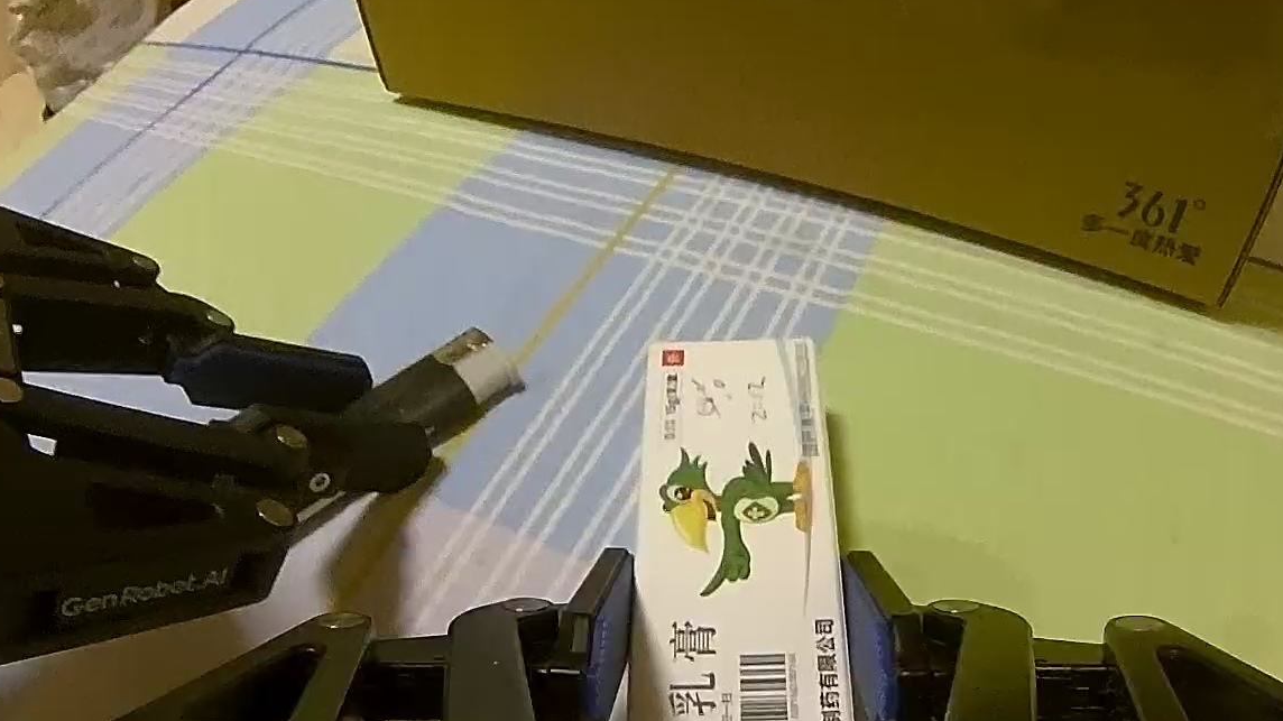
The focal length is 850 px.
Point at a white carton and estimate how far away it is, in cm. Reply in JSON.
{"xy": [736, 678], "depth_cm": 12.3}
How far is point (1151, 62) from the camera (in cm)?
18.6
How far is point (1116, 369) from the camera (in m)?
0.221
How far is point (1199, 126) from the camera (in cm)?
19.1
